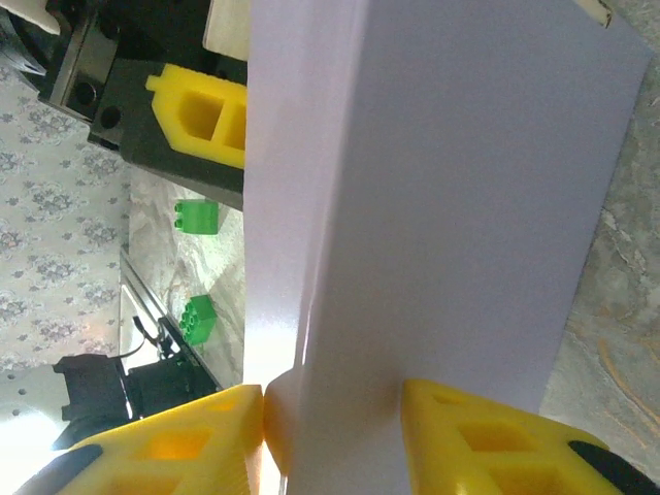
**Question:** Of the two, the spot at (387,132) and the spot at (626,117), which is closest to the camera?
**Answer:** spot at (387,132)

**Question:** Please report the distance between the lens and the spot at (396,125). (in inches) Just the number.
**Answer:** 3.1

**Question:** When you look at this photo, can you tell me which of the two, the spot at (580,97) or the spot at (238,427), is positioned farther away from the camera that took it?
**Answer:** spot at (580,97)

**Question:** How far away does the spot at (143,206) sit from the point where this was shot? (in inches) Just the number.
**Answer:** 22.7

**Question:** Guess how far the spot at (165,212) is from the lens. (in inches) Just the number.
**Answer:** 20.2

